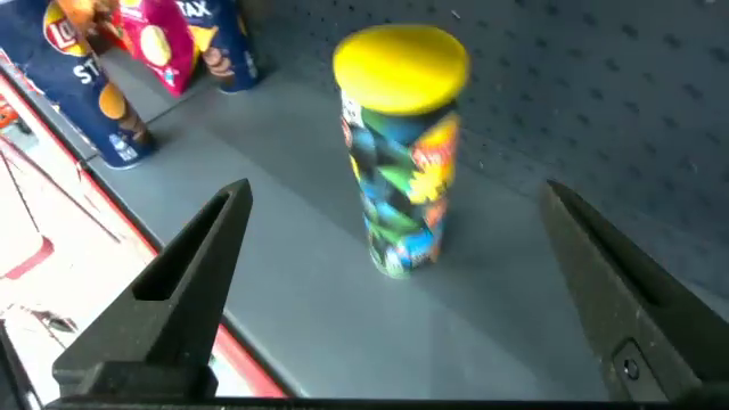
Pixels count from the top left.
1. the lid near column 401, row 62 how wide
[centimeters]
Roughly 6.7 cm.
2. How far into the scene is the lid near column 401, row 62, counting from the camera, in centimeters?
Roughly 18.8 cm.
